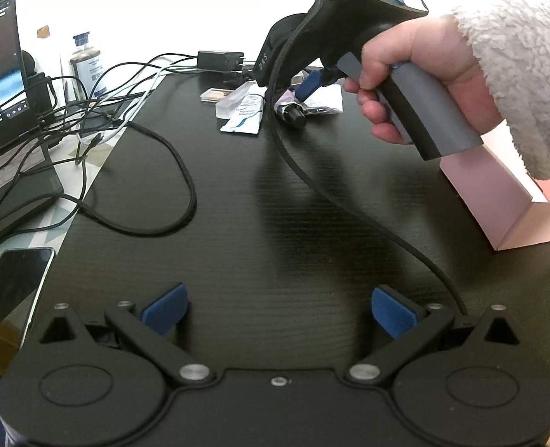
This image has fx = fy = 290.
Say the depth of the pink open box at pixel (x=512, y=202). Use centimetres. 16.2 cm
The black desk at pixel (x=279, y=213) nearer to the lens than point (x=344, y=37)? no
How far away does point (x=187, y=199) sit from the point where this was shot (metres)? 0.213 m
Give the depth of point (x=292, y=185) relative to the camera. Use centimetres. 23.0 cm
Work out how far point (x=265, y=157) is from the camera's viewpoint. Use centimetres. 25.6 cm
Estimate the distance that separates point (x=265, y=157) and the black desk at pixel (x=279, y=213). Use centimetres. 7.4 cm
